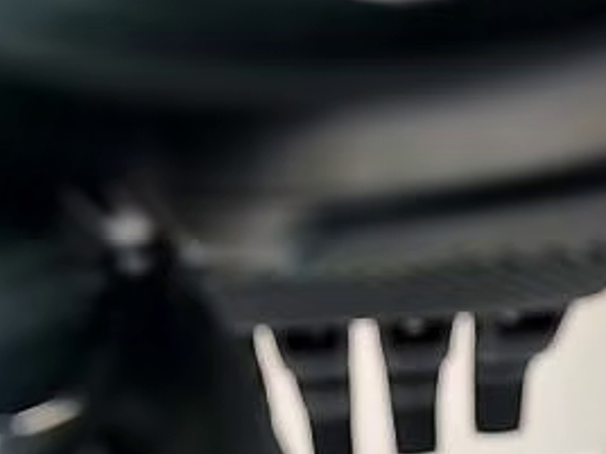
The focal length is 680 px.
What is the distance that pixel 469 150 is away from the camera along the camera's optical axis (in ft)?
0.207

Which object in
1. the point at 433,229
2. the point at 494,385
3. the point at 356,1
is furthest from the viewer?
the point at 494,385

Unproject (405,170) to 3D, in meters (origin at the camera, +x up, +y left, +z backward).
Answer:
(0.005, -0.010, -0.066)

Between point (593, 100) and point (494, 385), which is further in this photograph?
point (494, 385)

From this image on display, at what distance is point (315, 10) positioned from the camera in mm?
55

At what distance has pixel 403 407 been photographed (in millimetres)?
168

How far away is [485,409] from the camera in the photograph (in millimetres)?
180

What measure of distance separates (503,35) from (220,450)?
0.046 m

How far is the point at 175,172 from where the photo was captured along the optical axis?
68 mm

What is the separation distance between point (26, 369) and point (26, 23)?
2.8 centimetres

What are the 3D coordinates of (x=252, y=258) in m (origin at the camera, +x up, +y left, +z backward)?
(-0.003, 0.005, -0.071)

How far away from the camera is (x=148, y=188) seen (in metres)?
0.068

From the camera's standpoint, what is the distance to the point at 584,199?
0.217 ft

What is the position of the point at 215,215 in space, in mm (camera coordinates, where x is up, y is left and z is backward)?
(1, 8, -70)

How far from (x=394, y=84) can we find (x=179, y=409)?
3.6 cm

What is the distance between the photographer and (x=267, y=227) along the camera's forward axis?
6.9 centimetres

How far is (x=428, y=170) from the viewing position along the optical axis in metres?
0.065

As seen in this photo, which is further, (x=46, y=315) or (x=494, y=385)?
(x=494, y=385)

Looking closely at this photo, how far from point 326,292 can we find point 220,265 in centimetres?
2.0

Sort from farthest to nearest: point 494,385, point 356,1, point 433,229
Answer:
point 494,385 → point 433,229 → point 356,1
